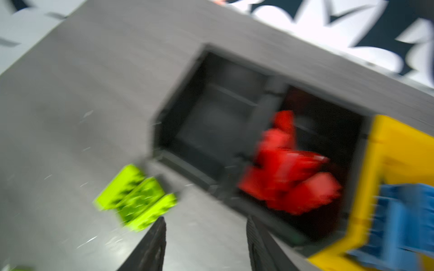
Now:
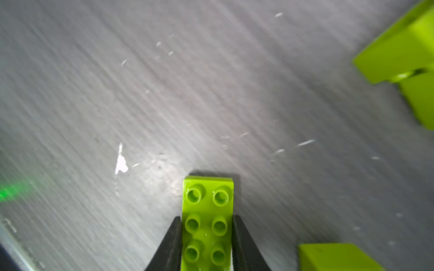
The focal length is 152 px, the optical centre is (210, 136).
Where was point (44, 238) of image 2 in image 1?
out of view
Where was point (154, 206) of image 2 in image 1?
out of view
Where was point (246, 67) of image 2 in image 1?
[74, 209]
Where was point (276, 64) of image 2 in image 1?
[86, 206]
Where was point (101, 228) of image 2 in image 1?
out of view
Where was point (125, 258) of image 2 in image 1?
out of view
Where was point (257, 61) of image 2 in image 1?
[78, 206]
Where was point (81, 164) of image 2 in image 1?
out of view
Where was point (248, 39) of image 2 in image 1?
[76, 197]
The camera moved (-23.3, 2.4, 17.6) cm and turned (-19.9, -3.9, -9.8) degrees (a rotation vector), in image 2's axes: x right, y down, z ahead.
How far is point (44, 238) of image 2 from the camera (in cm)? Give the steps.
Same point in image 1: out of view, so can't triangulate
Estimated depth ≈ 11.3 cm
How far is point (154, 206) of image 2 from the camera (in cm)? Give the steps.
Same point in image 1: out of view, so can't triangulate
Estimated depth ≈ 10.5 cm
